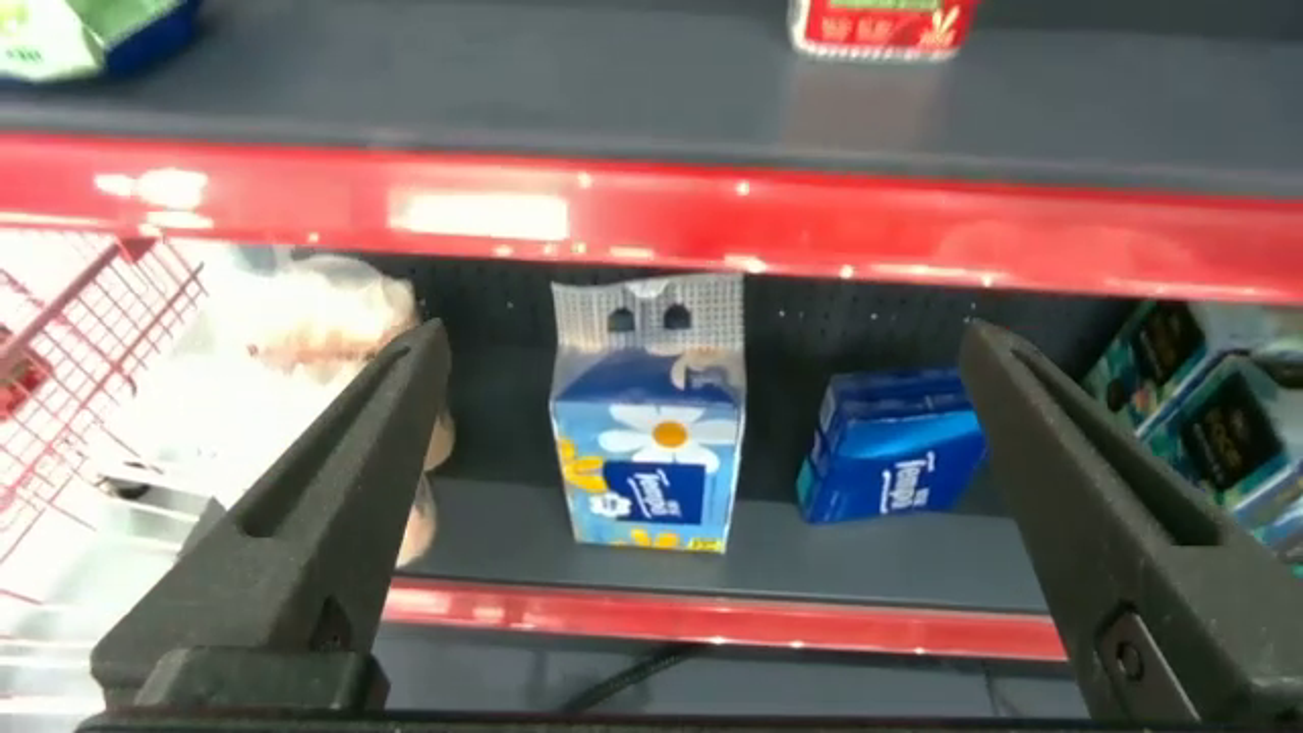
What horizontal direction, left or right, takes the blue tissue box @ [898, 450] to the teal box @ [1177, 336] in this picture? Right.
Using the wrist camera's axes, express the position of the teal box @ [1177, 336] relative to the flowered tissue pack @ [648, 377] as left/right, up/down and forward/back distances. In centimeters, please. Right 43.0 centimeters; up 3.2 centimeters; forward 8.4 centimeters.
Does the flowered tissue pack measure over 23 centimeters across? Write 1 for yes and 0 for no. 0
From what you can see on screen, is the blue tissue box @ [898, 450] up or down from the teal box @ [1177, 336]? Down.
